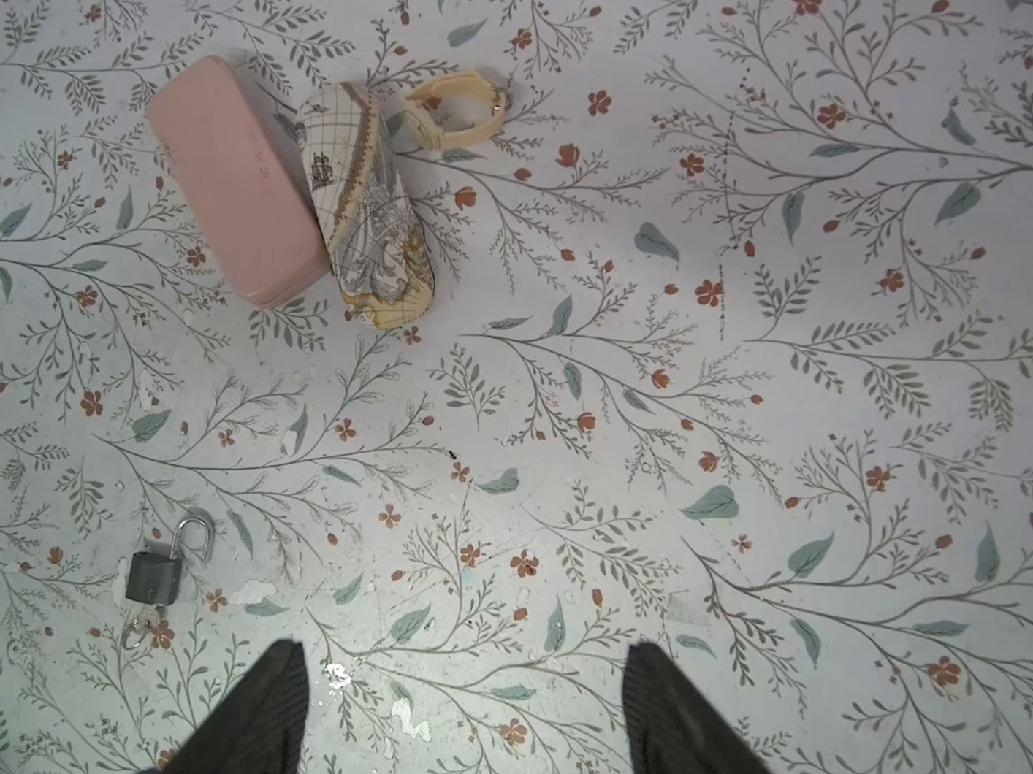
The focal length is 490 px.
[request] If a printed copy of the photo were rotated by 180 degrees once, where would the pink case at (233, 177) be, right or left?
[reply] right
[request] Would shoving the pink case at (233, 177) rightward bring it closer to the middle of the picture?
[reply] yes
